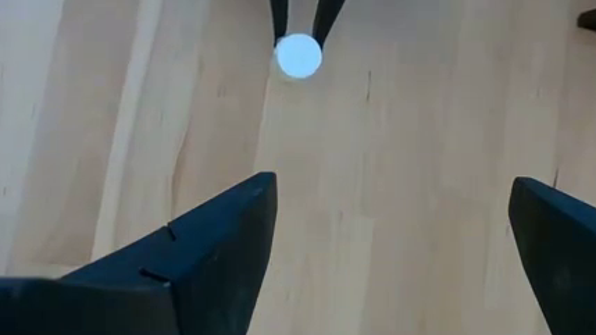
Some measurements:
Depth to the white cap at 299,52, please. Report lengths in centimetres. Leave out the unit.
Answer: 26.8
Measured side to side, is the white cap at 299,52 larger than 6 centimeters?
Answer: No.
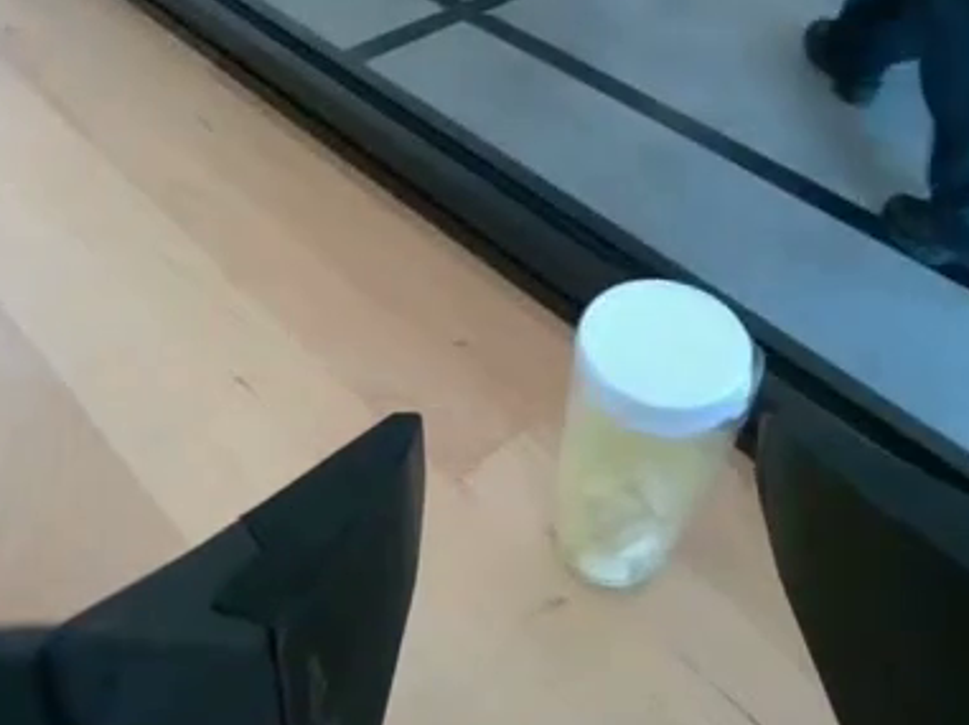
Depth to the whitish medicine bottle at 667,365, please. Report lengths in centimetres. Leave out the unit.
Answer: 12.4
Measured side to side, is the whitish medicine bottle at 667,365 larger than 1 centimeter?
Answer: Yes.
